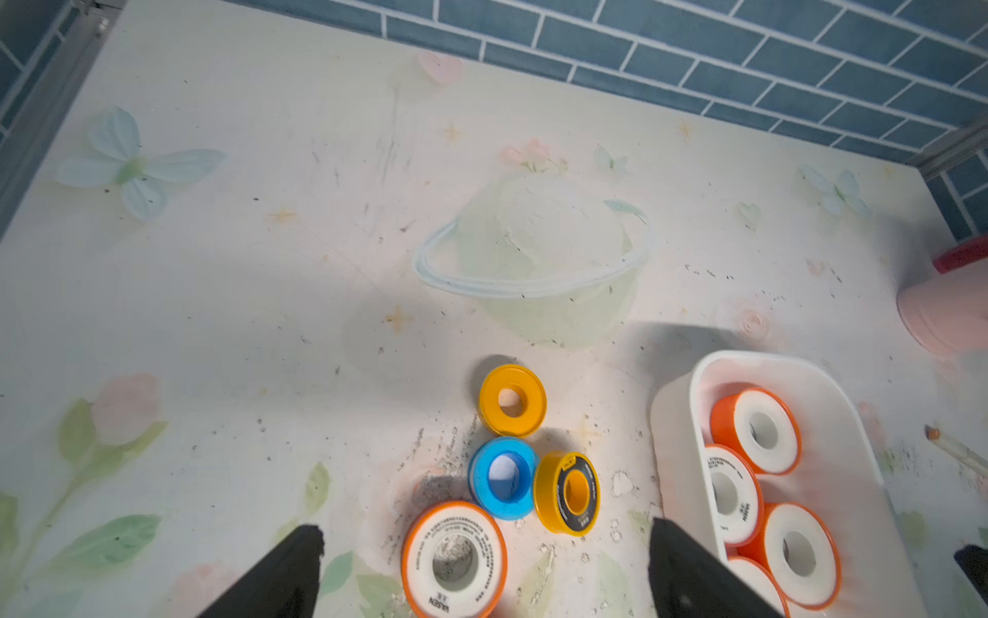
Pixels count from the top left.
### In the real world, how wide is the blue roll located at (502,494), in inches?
2.0 inches.

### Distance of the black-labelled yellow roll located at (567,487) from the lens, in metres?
0.266 metres.

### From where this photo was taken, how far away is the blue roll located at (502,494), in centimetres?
26.4 centimetres.

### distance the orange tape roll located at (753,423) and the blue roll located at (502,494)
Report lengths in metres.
0.251 metres.

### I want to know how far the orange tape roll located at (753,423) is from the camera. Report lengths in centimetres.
32.6 centimetres.

